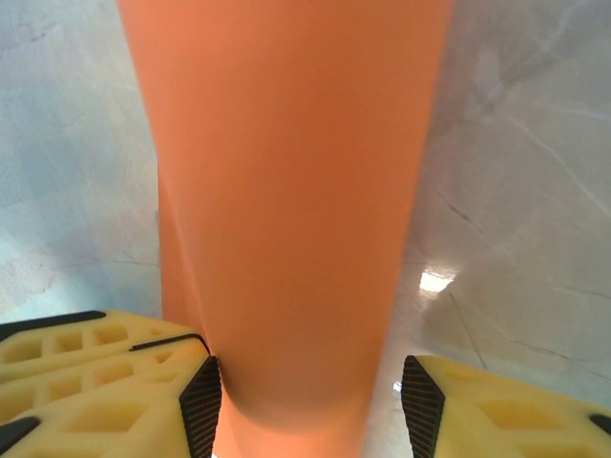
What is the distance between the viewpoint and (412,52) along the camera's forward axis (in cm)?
6.9

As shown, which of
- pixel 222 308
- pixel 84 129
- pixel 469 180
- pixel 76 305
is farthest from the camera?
pixel 76 305

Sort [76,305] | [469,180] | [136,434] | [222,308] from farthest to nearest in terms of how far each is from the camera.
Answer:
[76,305], [222,308], [469,180], [136,434]

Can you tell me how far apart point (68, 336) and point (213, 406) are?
0.064 metres

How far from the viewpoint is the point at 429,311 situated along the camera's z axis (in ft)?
0.314

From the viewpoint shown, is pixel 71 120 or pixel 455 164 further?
pixel 71 120

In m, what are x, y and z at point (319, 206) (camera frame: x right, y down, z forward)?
(0.003, -0.005, 0.082)

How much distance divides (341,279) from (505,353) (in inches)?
1.67

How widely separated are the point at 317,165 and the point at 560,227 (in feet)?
0.159

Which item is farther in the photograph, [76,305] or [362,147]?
[76,305]

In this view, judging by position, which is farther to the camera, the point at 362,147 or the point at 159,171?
the point at 159,171

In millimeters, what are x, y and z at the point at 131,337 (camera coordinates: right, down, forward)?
(-56, 35, 124)

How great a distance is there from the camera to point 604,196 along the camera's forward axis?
69mm

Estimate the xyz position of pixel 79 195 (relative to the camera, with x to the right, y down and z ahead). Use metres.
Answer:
(-0.087, -0.013, 0.149)

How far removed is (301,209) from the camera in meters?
0.082

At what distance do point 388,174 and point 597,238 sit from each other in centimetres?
4.1

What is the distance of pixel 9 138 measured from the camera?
0.157m

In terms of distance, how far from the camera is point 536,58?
66 mm

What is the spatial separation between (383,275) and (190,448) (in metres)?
0.055

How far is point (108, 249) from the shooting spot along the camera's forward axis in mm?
155

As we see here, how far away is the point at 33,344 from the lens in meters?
0.119

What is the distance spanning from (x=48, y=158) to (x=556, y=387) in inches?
7.09

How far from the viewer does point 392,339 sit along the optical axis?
105mm
